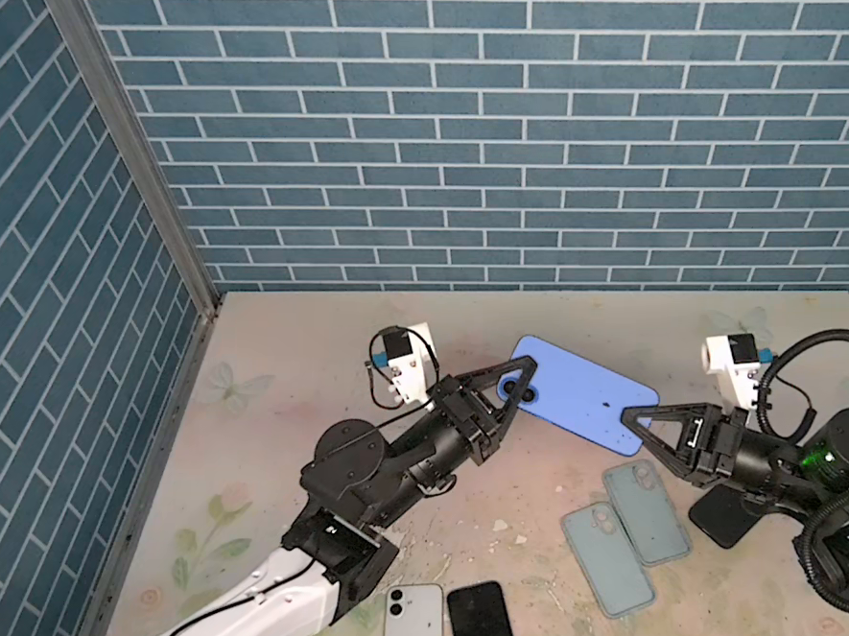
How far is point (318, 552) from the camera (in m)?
0.583
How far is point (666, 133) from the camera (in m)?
1.030
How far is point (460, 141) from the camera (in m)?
1.032
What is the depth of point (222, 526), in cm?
96.1
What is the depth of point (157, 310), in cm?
112.1
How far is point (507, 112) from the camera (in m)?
0.999
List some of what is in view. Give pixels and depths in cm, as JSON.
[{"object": "white phone", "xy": [412, 616], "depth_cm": 88.1}, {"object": "black phone screen up", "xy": [480, 618], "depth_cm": 89.3}]
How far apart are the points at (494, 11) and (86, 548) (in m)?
0.877
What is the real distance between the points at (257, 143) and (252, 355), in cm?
33.9
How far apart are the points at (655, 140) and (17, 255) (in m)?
0.829
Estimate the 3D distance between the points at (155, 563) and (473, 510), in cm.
42.5
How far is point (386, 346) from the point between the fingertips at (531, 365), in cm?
14.0
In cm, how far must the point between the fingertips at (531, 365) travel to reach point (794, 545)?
28.3
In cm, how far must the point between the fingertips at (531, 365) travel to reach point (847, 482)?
29.1
